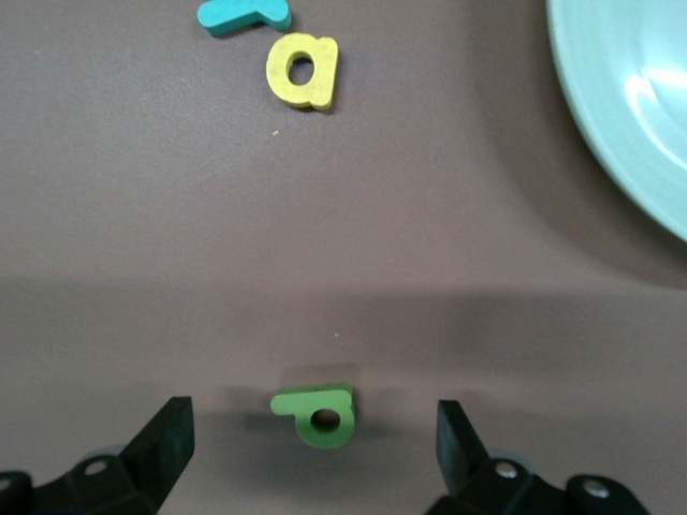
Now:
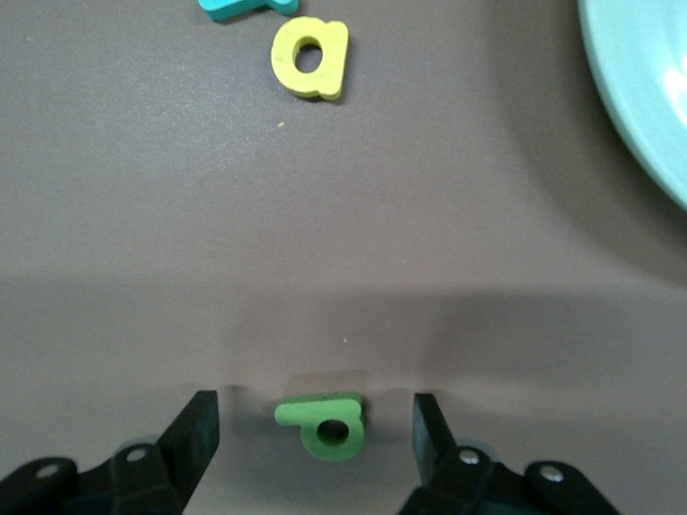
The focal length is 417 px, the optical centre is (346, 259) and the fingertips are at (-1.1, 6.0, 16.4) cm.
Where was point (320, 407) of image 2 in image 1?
[313, 397]
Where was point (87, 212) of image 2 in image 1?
[92, 215]
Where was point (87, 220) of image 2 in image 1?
[92, 223]
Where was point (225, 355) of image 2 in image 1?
[223, 350]
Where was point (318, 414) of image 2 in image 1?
[311, 404]
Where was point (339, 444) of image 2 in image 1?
[331, 432]
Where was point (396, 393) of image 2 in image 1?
[386, 384]
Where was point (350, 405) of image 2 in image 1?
[341, 395]
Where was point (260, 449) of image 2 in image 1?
[256, 437]
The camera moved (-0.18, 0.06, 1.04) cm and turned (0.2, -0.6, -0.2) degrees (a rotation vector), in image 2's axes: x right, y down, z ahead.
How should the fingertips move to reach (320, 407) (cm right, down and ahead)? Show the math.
Same point in image 1: (313, 397)
Lens distortion: small
Without the rotation = (313, 397) rotated by (-0.2, 0.6, 0.2) degrees = (317, 398)
Disparity in y = 398 - 407 = -9 px, too small to triangulate
Depth by eye: about 15.2 cm
Right of the camera = (x - centre x) * depth / focal length = (320 - 346) * 15.2 / 417 = -0.9 cm
Down from the camera = (y - centre y) * depth / focal length = (407 - 259) * 15.2 / 417 = 5.4 cm
From the fingertips = (right, down, depth) - fingertips = (-0.9, 5.4, 15.2) - (-1.1, 6.0, 16.4) = (0.2, -0.6, -1.2) cm
Between the fingers? yes
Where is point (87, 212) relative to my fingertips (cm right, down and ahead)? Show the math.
Same point in image 1: (92, 215)
Lens distortion: small
Without the rotation = (92, 215) rotated by (-0.2, 0.6, 0.2) degrees = (98, 216)
Disparity in x = 98 - 87 = 11 px
Pixels from centre = 98 - 346 = -248 px
Depth = (focal length * move right - pixels from centre * move ahead) / disparity = (417 * (-0.18) - (-248) * 1.04) / 11 = (-75.06 - (-257.92)) / 11 = 182.86 / 11 = 16.6 cm
Right of the camera = (x - centre x) * depth / focal length = (87 - 346) * 16.6 / 417 = -10.3 cm
Down from the camera = (y - centre y) * depth / focal length = (212 - 259) * 16.6 / 417 = -1.9 cm
From the fingertips = (right, down, depth) - fingertips = (-10.3, -1.9, 16.6) - (-1.1, 6.0, 16.4) = (-9.2, -7.9, 0.2) cm
Between the fingers? no
